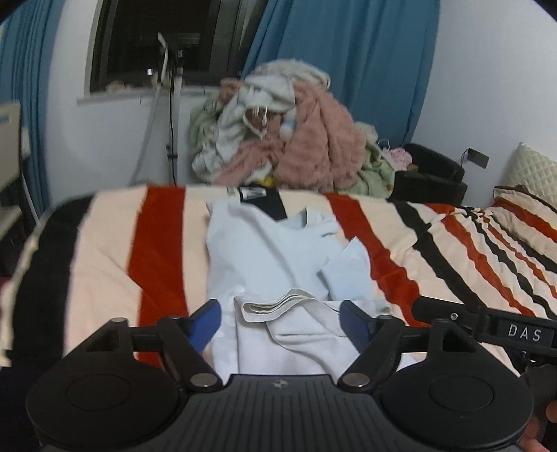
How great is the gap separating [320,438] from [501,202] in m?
1.54

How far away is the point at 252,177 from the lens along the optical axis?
1.12 meters

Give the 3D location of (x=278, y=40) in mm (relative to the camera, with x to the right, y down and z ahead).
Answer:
(-20, -1195, 1193)

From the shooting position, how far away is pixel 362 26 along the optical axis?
1.23 meters

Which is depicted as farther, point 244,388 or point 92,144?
point 92,144

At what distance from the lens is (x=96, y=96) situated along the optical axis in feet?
3.43

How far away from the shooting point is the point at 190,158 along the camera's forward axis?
4.349ft

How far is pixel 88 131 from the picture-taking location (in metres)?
1.13

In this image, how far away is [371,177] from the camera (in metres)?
1.28

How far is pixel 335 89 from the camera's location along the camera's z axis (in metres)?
1.48

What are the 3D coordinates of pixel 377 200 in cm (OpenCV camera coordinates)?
(26.3, -11.3, 67.8)

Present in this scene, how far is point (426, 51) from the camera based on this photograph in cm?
138.9

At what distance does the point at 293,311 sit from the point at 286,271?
103mm

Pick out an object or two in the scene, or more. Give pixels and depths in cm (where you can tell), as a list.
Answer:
- pillow (529, 174)
- dark garment (266, 203): 53.7 cm
- pale blue-white shirt (268, 250): 38.3 cm
- metal stand (175, 116): 105.3 cm

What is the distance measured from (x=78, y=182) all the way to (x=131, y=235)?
1.42 m

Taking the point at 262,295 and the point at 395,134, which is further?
the point at 395,134

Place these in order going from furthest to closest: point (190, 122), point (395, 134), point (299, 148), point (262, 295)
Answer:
1. point (395, 134)
2. point (190, 122)
3. point (299, 148)
4. point (262, 295)

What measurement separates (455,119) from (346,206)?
1.58 metres
